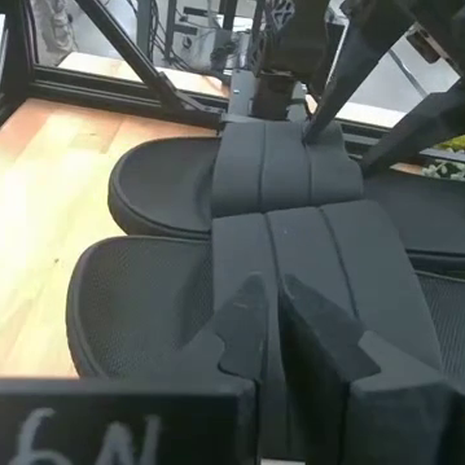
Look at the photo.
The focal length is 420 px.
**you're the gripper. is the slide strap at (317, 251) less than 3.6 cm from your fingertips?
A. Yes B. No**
B. No

